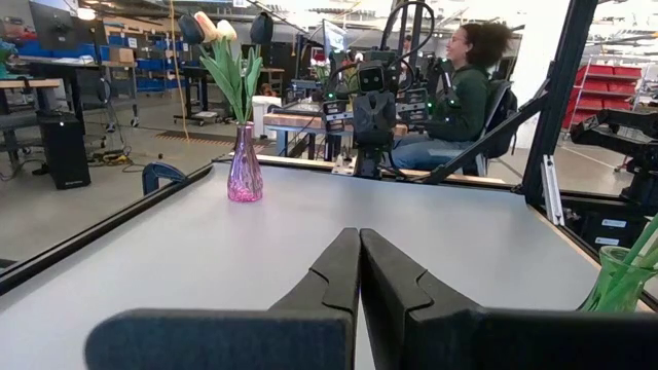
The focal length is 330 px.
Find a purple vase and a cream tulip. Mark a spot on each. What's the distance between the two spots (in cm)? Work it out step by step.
Purple vase: at (245, 180), depth ~ 63.1 cm
Cream tulip: at (224, 29), depth ~ 57.7 cm
Difference across the image ~ 26.3 cm
Depth difference = 63.1 - 57.7 = 5.4 cm
Distance = sqrt(difference across the image**2 + depth difference**2) = sqrt(26.3**2 + 5.4**2) = 26.8 cm
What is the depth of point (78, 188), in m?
2.872
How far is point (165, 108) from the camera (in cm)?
549.3
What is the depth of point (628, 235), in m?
0.714
